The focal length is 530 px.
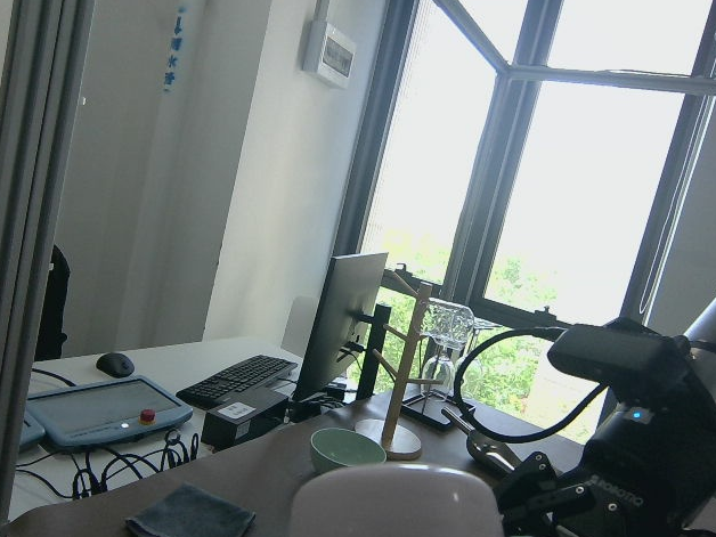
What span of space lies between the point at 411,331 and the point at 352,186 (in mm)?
2390

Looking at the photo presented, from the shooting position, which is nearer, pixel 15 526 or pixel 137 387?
pixel 15 526

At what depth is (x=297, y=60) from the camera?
103.43 inches

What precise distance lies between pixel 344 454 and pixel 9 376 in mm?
564

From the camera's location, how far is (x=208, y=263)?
254.4 centimetres

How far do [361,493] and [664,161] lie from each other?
2902 millimetres

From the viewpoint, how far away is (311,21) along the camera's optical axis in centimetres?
265.2

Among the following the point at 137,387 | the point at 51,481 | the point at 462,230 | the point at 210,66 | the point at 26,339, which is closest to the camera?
the point at 26,339

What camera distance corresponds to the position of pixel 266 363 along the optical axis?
1648 mm

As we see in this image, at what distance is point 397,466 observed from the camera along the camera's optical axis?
144 millimetres

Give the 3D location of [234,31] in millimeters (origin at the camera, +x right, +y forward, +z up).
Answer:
(-571, 2456, 1095)

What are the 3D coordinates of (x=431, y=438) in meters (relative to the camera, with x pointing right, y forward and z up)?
(0.163, 1.175, -0.378)

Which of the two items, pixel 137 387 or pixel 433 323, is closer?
pixel 433 323

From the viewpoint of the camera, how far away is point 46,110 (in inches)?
20.32

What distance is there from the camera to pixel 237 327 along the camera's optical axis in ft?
9.119

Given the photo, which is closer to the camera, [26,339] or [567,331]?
[567,331]

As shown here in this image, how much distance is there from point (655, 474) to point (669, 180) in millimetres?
2600

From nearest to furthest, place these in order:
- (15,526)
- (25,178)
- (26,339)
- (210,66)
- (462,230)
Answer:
(25,178), (26,339), (15,526), (462,230), (210,66)

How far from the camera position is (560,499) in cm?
33.3

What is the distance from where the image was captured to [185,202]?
2592mm

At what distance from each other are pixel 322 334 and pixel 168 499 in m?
0.478

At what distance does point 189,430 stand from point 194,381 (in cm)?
29.4

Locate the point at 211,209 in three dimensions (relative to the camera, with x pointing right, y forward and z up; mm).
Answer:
(-697, 2528, 282)
